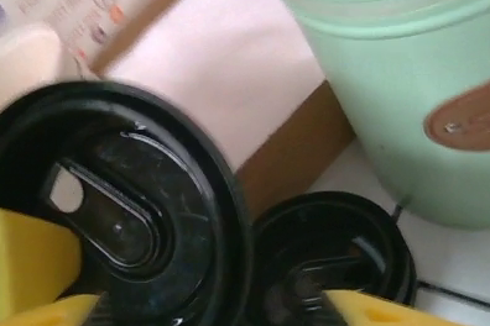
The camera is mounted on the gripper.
<question>A cursor meant for the pale green cup was placed on the lid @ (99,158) by mistake. Which direction, as seen in this photo, corrects it: left or right?
[a] left
[b] right</question>
<answer>b</answer>
<question>From the camera's view, the pale green cup is on which side of the lid: right or left?
[a] right
[b] left</question>
<answer>a</answer>
<question>Turn the image upside down: which of the pale green cup or the lid would now appear higher?
[a] the pale green cup
[b] the lid</question>
<answer>b</answer>
